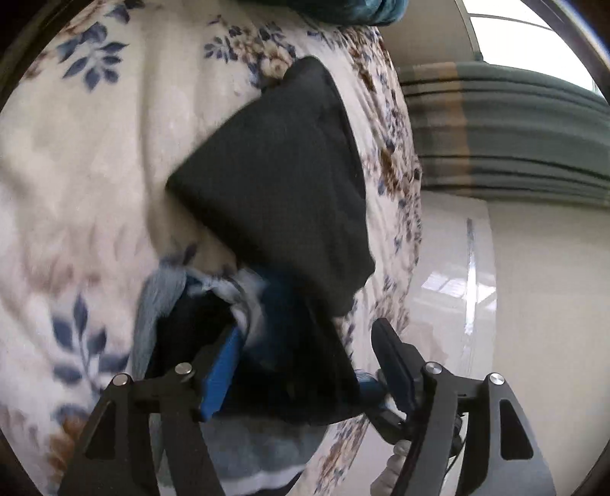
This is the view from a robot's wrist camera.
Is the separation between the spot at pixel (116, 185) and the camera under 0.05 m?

no

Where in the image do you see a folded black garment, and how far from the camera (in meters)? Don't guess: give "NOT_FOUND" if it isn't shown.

(278, 183), 0.20 m

